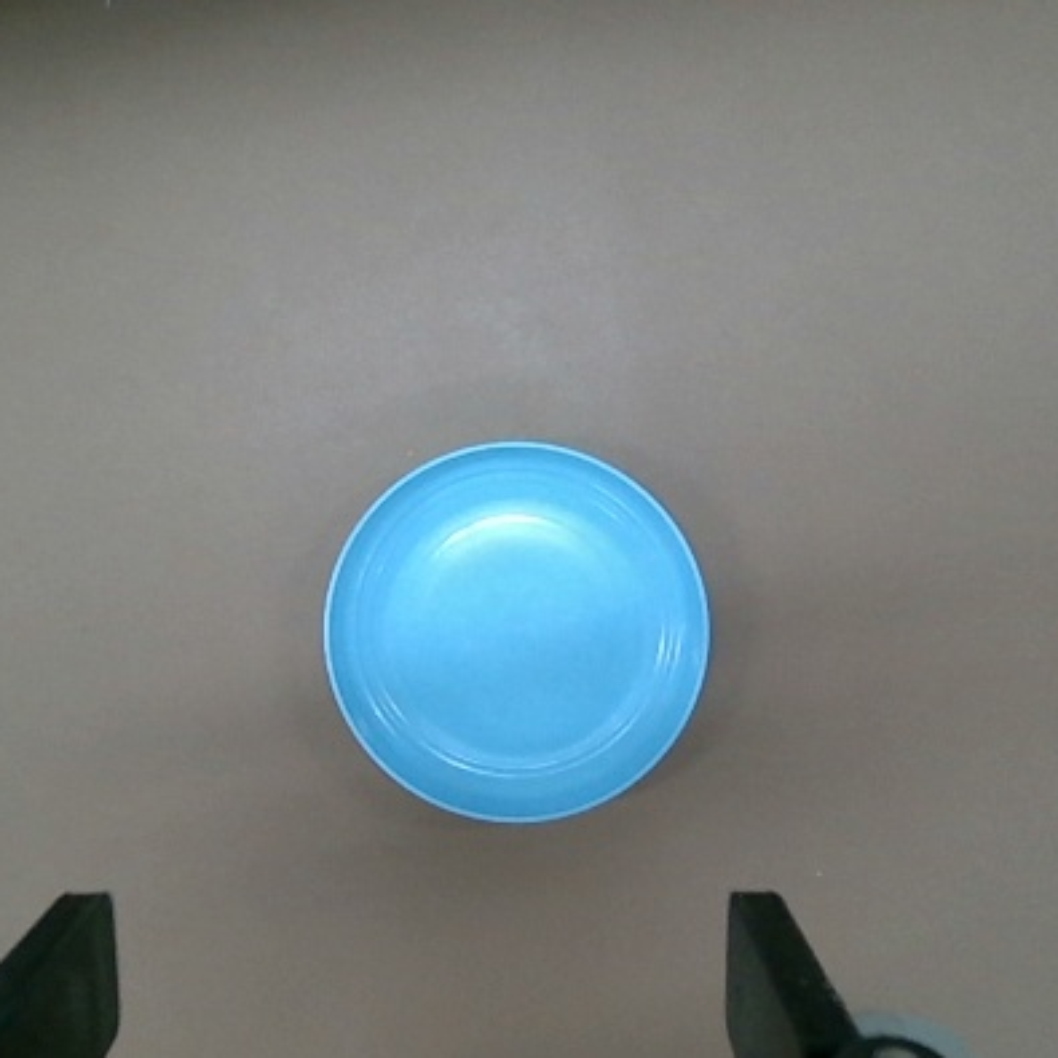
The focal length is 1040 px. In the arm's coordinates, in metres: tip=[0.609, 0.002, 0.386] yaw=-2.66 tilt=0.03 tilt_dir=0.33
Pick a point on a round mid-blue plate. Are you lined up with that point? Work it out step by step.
Round mid-blue plate: at (515, 598)
Spot straight below the gripper: (494, 579)
Error right in the picture ≈ 0.011 m
Error up in the picture ≈ -0.010 m
Picture right, in the arm's axes = (cos(yaw), sin(yaw)) = (cos(-2.66), sin(-2.66)) = (-0.886, -0.463)
Picture up, in the arm's axes = (-sin(yaw), cos(yaw)) = (0.463, -0.886)
Move = error right × picture right + error up × picture up = 0.011 × (-0.886, -0.463) + (-0.010) × (0.463, -0.886) = (-0.014, 0.004) m
Goal = tip + move = (0.609, 0.002) + (-0.014, 0.004) = (0.595, 0.006) m
Distance to move = √((-0.014)² + 0.004²) = 0.015 m
Lined up (within 0.02 m)? 0.015 < 0.02, so yes
